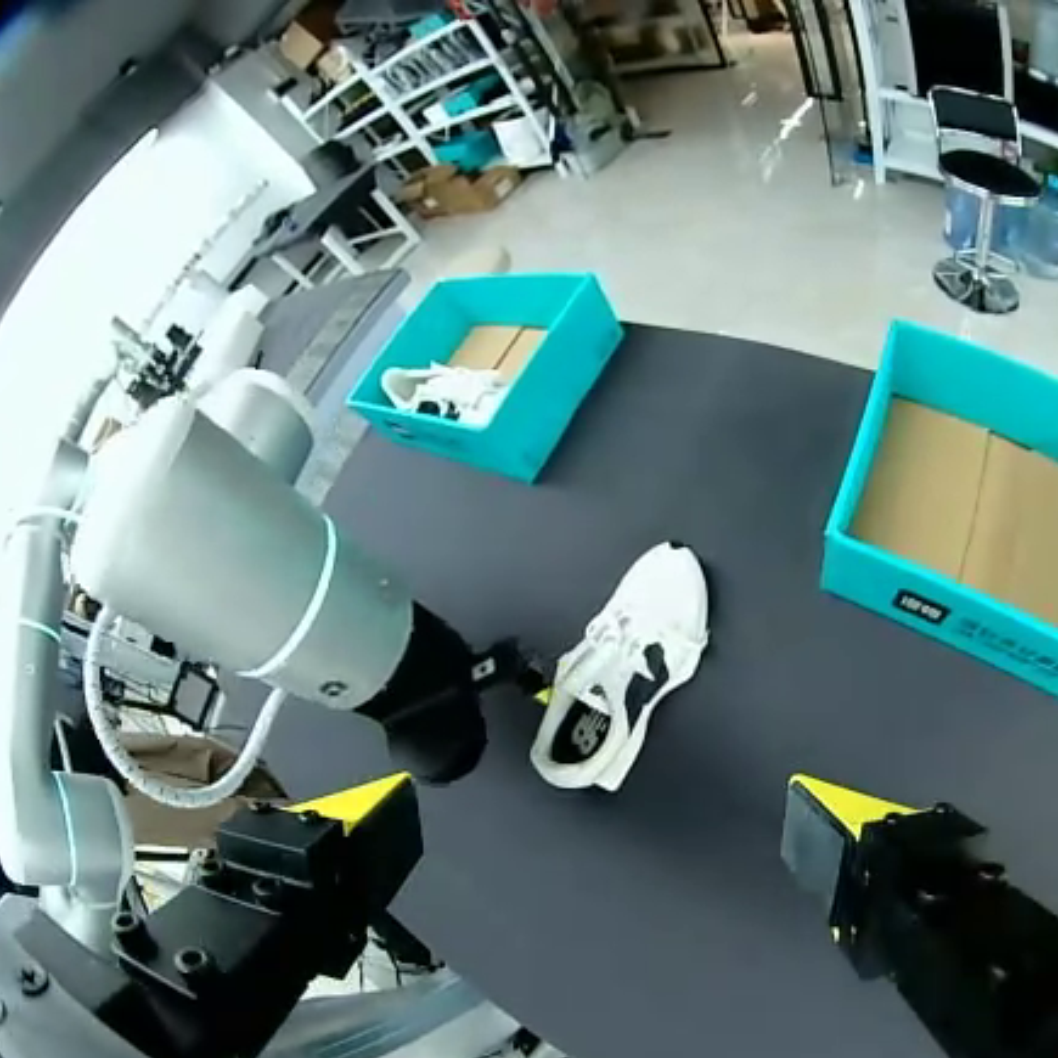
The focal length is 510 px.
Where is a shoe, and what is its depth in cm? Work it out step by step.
Position in the image: (640, 650)
Edge pixels: (552, 781), (696, 559)
Apparent span = √((696 − 552)² + (781 − 559)²) = 265 px
Real span ≈ 27.9 cm
Distance = focal length × real span / apparent span = 510 × 27.9 / 265 = 53.7 cm
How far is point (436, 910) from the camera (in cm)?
57.6
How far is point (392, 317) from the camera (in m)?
1.259
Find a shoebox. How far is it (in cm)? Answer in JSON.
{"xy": [531, 327], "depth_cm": 83.7}
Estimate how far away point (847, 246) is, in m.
1.611
